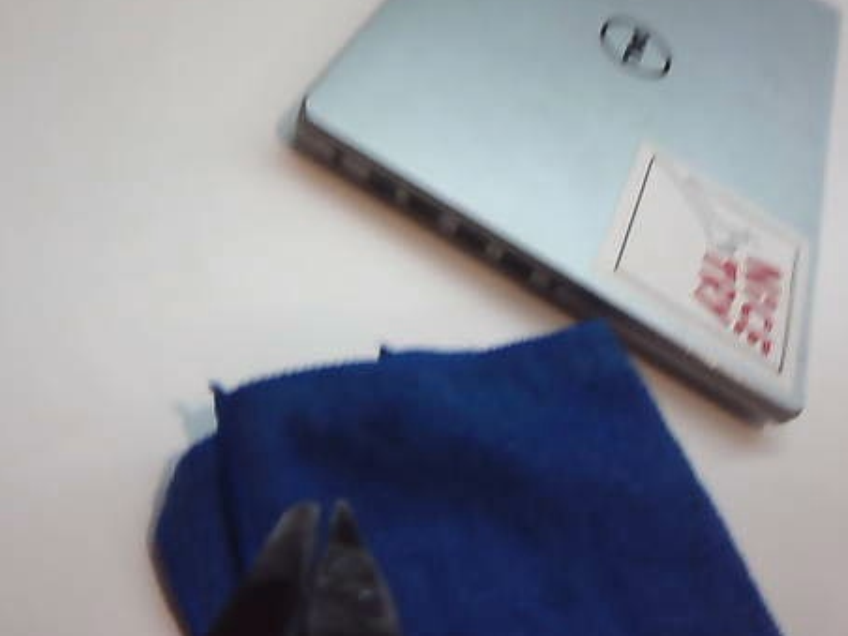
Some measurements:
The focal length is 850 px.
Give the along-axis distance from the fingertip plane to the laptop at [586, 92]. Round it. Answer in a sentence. Moving straight along its axis, the tool tip reaches the level of the laptop at [586, 92] after 31 cm.
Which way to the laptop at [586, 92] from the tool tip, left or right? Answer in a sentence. To bring the tool in line with the laptop at [586, 92], nudge it right.
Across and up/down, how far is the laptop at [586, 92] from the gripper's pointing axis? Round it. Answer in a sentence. Move the gripper 9 cm to the right and 7 cm down.
